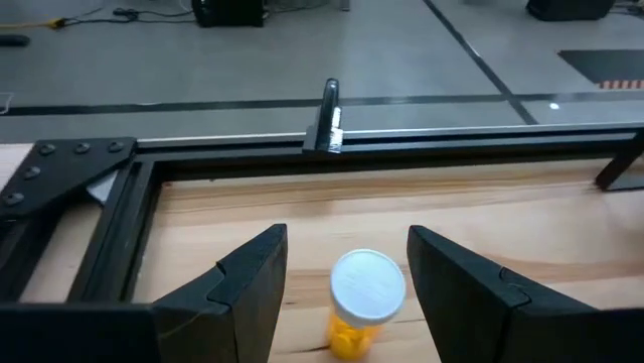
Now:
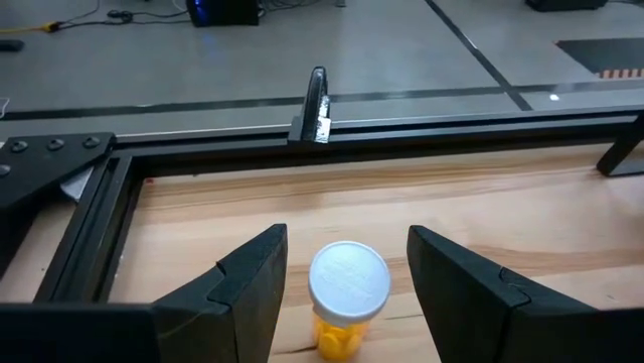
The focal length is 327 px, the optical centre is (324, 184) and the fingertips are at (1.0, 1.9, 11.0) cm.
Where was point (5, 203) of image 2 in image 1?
[37, 203]
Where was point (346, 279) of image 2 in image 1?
[365, 284]
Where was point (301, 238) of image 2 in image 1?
[316, 244]
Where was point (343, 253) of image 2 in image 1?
[362, 260]
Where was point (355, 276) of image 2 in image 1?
[373, 282]
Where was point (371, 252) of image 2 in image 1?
[387, 259]
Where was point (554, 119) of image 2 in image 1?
[556, 134]
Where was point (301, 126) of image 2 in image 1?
[315, 136]
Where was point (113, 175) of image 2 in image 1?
[136, 179]
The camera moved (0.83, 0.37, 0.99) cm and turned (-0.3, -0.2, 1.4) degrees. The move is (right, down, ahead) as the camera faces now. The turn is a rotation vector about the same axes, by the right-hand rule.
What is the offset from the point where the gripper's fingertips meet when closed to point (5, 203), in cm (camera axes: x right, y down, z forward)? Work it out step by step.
In image 1: (37, 203)
Lens distortion: small
Without the rotation = (37, 203) rotated by (0.3, 0.2, -1.4) degrees = (40, 208)
Disparity in x = 40 - 5 = 35 px
Pixels from centre = 40 - 324 = -284 px
Depth = (focal length * move right - pixels from centre * move ahead) / disparity = (327 * 0.83 - (-284) * 0.99) / 35 = (271.41 - (-281.16)) / 35 = 552.57 / 35 = 15.8 cm
Right of the camera ≈ -15.6 cm
Down from the camera ≈ 0.9 cm
From the fingertips = (right, down, depth) - fingertips = (-15.6, 0.9, 15.8) - (1.0, 1.9, 11.0) = (-16.6, -1.0, 4.8) cm
Between the fingers? no
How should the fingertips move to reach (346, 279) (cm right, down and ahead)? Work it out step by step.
In image 1: (365, 284)
Lens distortion: small
Without the rotation = (365, 284) rotated by (0.3, 0.2, -1.4) degrees = (369, 281)
Disparity in x = 369 - 346 = 23 px
Pixels from centre = 369 - 324 = 45 px
Depth = (focal length * move right - pixels from centre * move ahead) / disparity = (327 * 0.83 - 45 * 0.99) / 23 = (271.41 - 44.55) / 23 = 226.86 / 23 = 9.9 cm
Right of the camera = (x - centre x) * depth / focal length = (346 - 324) * 9.9 / 327 = 0.7 cm
Down from the camera = (y - centre y) * depth / focal length = (279 - 184) * 9.9 / 327 = 2.9 cm
From the fingertips = (right, down, depth) - fingertips = (0.7, 2.9, 9.9) - (1.0, 1.9, 11.0) = (-0.3, 1.0, -1.1) cm
Between the fingers? yes
